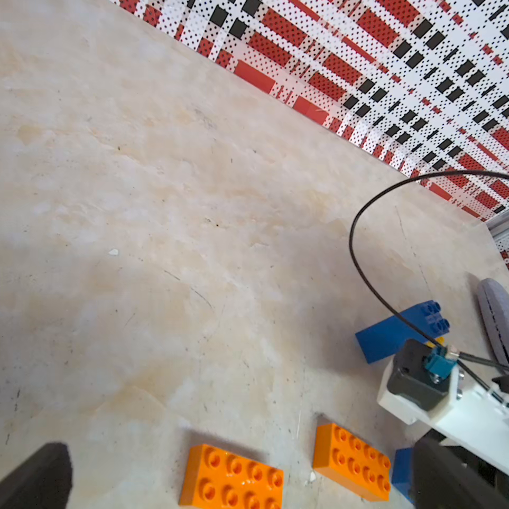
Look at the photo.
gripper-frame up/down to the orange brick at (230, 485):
down 126 millimeters
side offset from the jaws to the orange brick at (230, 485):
left 5 millimeters
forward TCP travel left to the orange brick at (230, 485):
73 millimeters
